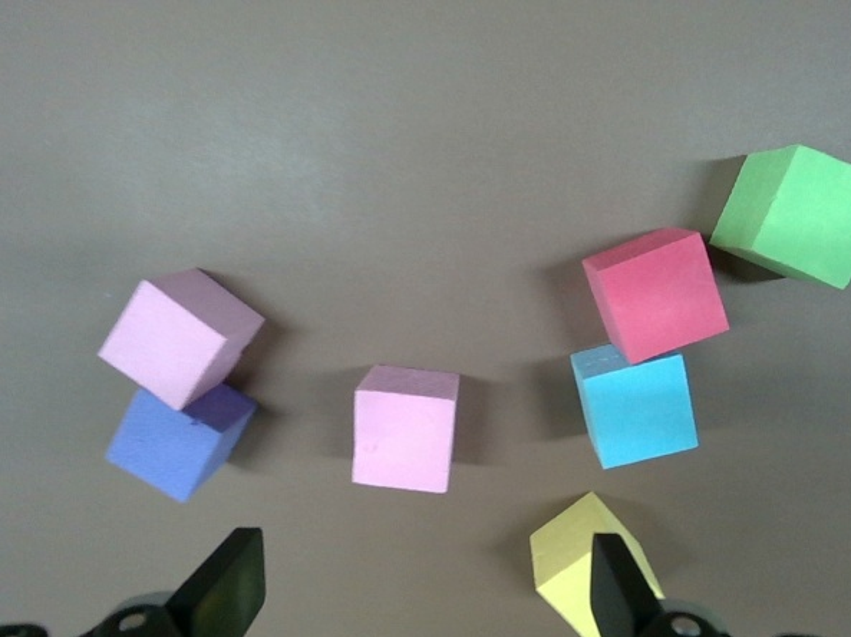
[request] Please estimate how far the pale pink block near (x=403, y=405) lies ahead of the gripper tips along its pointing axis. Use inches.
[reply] 6.9
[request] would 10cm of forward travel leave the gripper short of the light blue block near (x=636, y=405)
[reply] yep
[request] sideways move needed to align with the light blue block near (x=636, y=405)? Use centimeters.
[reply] 11.3 right
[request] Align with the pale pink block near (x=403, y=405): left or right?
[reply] left
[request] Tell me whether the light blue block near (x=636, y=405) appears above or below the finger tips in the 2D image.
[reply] above
